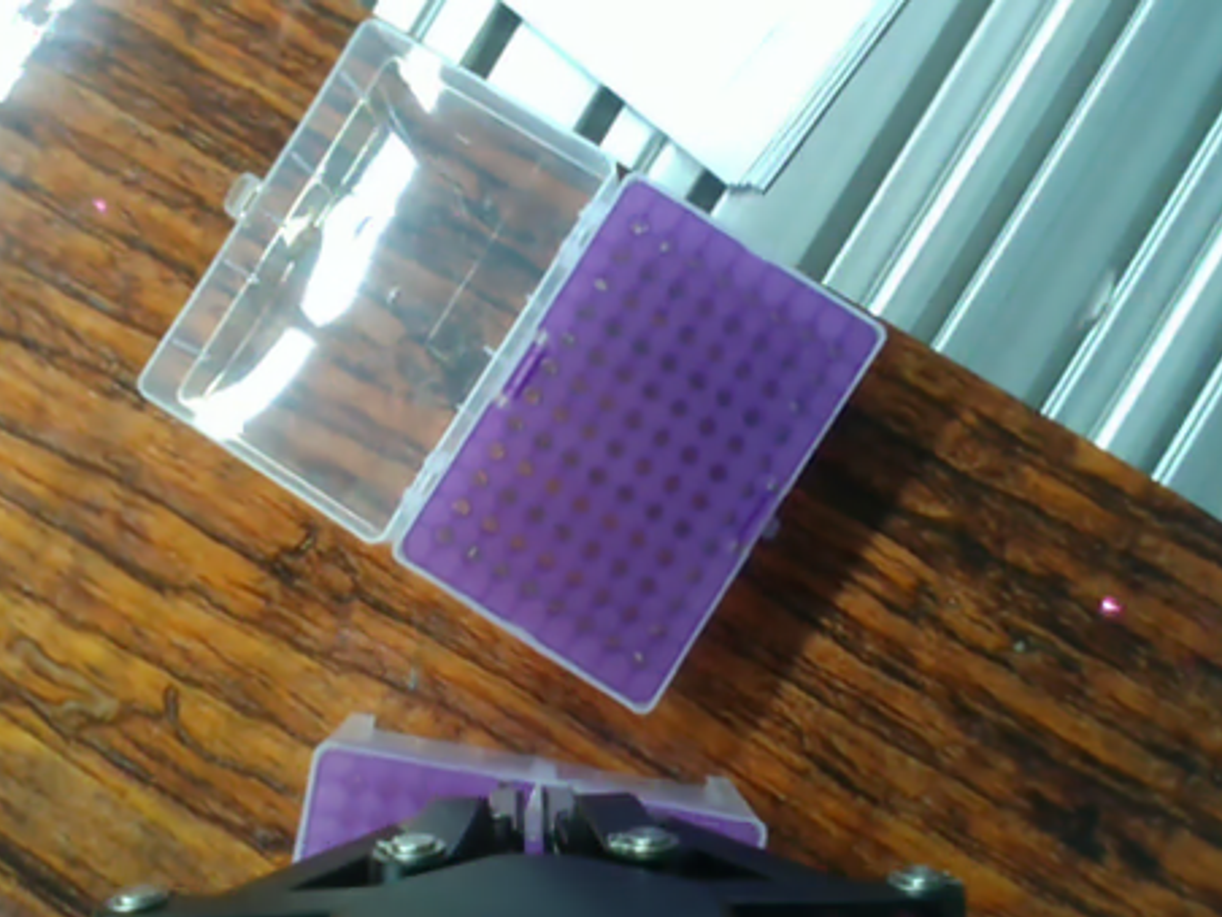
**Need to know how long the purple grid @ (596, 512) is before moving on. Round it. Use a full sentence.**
Physically, the purple grid @ (596, 512) is about 12 centimetres in length.

